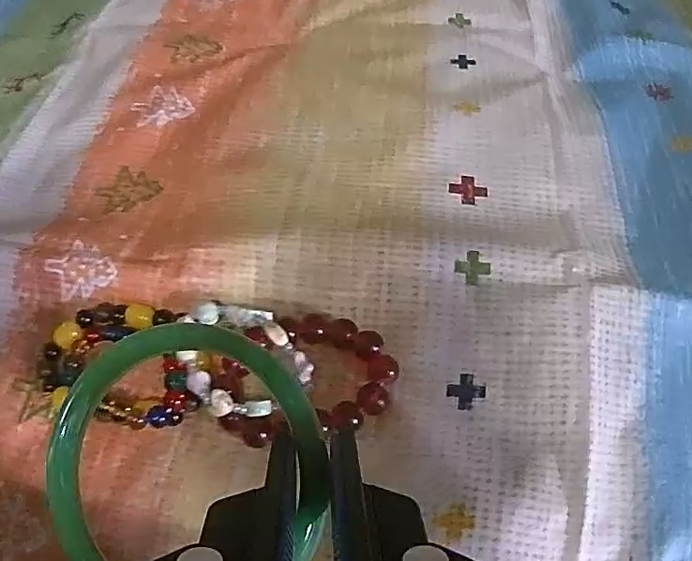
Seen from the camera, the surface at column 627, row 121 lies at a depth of 319 millimeters.
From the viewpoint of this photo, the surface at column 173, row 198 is 303 millimeters away.
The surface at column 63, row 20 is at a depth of 432 millimeters.
